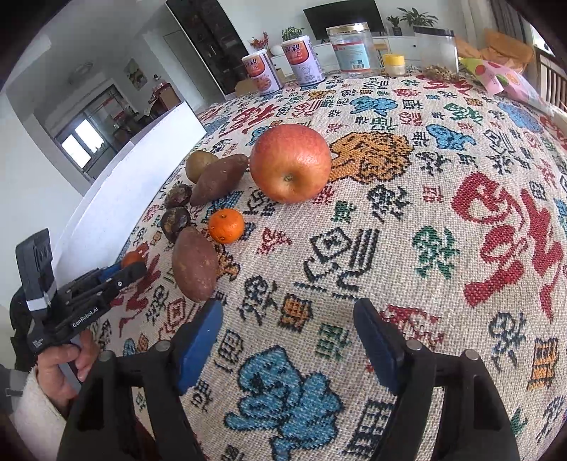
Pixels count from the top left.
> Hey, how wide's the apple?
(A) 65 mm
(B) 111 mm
A
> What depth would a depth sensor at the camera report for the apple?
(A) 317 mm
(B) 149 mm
B
